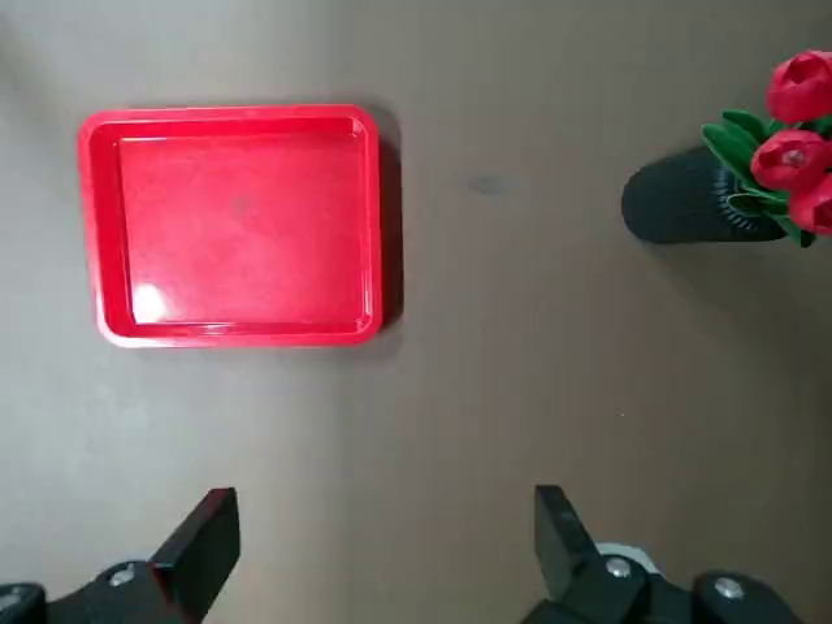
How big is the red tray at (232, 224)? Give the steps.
Physical span: about 32.9 cm
Opposite edges: (86, 231), (379, 224)
Span in pixels = sqrt((379 - 86)^2 + (231 - 224)^2) = 293 px
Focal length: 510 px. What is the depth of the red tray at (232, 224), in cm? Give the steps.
Distance = focal length * physical span / span in pixels = 510 * 32.9 / 293 = 57.3 cm
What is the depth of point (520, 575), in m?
0.64
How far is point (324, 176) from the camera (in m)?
0.58
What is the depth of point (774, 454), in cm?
61.5
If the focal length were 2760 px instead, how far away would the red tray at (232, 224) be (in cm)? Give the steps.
Distance = focal length * physical span / span in pixels = 2760 * 32.9 / 293 = 309.9 cm
